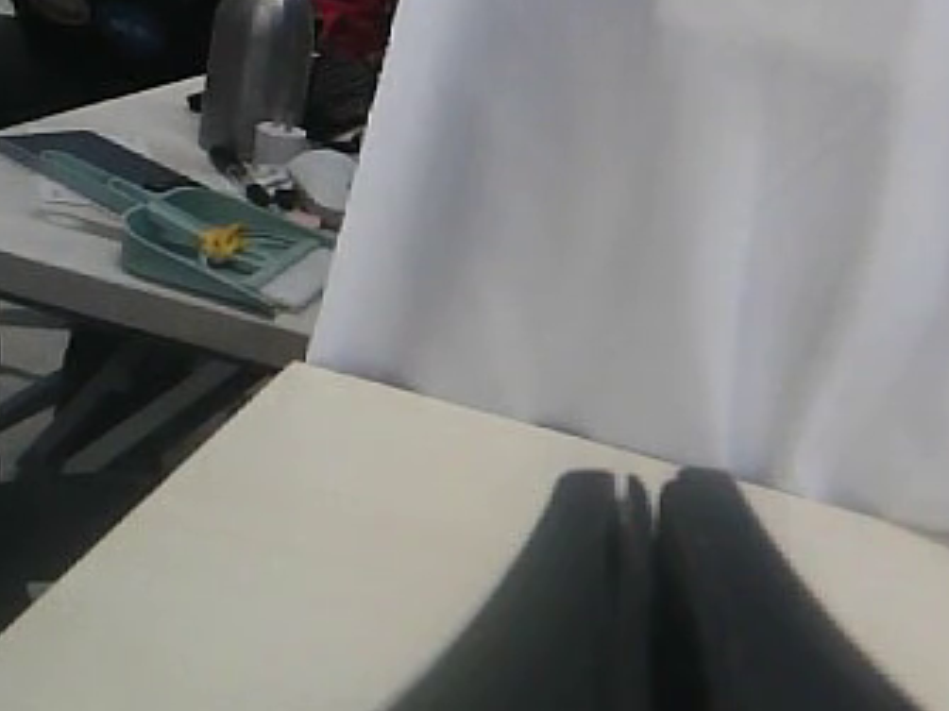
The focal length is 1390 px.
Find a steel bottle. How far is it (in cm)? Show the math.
Location: (259, 46)
Edges: (214, 40), (309, 52)
Apparent span = sqrt((309 - 214)**2 + (52 - 40)**2) = 96 px
True span ~ 6.6 cm
Depth = focal length * true span / apparent span = 1390 * 6.6 / 96 = 95.6 cm
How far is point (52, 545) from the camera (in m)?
0.554
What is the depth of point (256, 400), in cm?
64.0
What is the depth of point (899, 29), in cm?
60.1
